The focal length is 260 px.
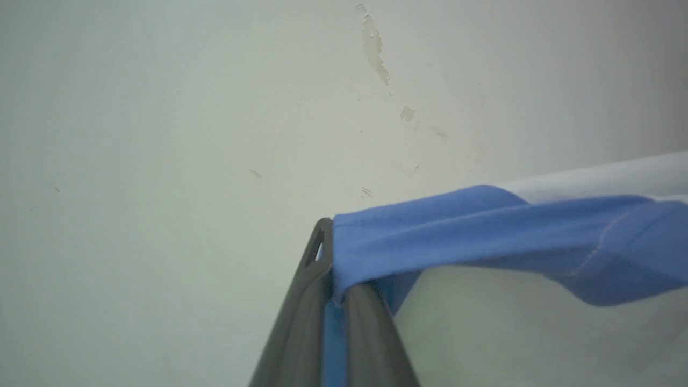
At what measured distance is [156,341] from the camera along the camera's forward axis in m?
0.282

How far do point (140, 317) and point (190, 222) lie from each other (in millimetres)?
116

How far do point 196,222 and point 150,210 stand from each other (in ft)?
0.151

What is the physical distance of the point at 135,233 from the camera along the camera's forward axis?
27.0 cm

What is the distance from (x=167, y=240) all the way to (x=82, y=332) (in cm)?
14.3

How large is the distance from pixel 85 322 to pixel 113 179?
0.160 meters

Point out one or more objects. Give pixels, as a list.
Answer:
- garment (483, 236)

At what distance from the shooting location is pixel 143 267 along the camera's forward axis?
27.3cm

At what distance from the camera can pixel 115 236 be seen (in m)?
0.267

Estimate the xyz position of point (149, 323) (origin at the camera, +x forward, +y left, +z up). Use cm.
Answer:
(28.0, 20.7, -14.8)

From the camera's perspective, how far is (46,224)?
260 mm

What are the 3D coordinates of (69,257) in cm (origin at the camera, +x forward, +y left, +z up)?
(26.4, 28.4, -7.4)

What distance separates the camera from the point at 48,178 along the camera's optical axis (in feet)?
0.847

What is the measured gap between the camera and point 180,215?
0.280 m

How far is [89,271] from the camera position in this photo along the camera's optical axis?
268mm
